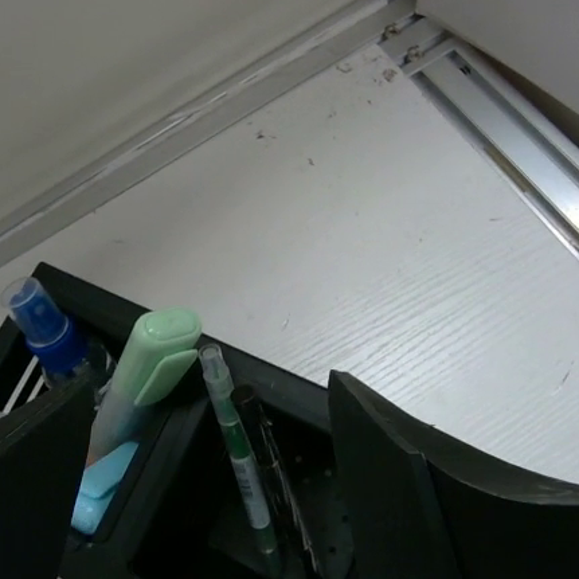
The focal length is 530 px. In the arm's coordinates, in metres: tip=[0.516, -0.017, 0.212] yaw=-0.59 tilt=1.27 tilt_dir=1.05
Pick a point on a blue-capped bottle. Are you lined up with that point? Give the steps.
Blue-capped bottle: at (69, 355)
Going straight down, the gripper lands at: (246, 422)
Error right in the image ≈ -0.078 m
Error up in the image ≈ 0.033 m
Image right, in the arm's axes = (cos(yaw), sin(yaw)) = (cos(-0.59), sin(-0.59)) = (0.831, -0.556)
Image up, in the arm's axes = (-sin(yaw), cos(yaw)) = (0.556, 0.831)
Move = error right × image right + error up × image up = -0.078 × (0.831, -0.556) + 0.033 × (0.556, 0.831) = (-0.046, 0.071) m
Target = tip + move = (0.516, -0.017) + (-0.046, 0.071) = (0.470, 0.054) m
Distance to move = √((-0.046)² + 0.071²) = 0.085 m
Lined up (within 0.02 m)? 0.085 ≥ 0.02, so no
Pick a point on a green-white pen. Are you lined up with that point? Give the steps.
Green-white pen: at (215, 370)
Going straight down, the gripper lands at: (246, 422)
Error right in the image ≈ -0.007 m
Error up in the image ≈ 0.016 m
Image right, in the arm's axes = (cos(yaw), sin(yaw)) = (cos(-0.59), sin(-0.59)) = (0.831, -0.556)
Image up, in the arm's axes = (-sin(yaw), cos(yaw)) = (0.556, 0.831)
Move = error right × image right + error up × image up = -0.007 × (0.831, -0.556) + 0.016 × (0.556, 0.831) = (0.003, 0.017) m
Target = tip + move = (0.516, -0.017) + (0.003, 0.017) = (0.519, 0.000) m
Distance to move = √(0.003² + 0.017²) = 0.017 m
Lined up (within 0.02 m)? 0.017 < 0.02, so yes
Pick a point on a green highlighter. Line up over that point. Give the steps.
Green highlighter: at (159, 356)
Going straight down, the gripper lands at: (246, 422)
Error right in the image ≈ -0.020 m
Error up in the image ≈ 0.014 m
Image right, in the arm's axes = (cos(yaw), sin(yaw)) = (cos(-0.59), sin(-0.59)) = (0.831, -0.556)
Image up, in the arm's axes = (-sin(yaw), cos(yaw)) = (0.556, 0.831)
Move = error right × image right + error up × image up = -0.020 × (0.831, -0.556) + 0.014 × (0.556, 0.831) = (-0.009, 0.023) m
Target = tip + move = (0.516, -0.017) + (-0.009, 0.023) = (0.507, 0.006) m
Distance to move = √((-0.009)² + 0.023²) = 0.025 m
Lined up before the move (within 0.02 m)? 0.025 ≥ 0.02, so no
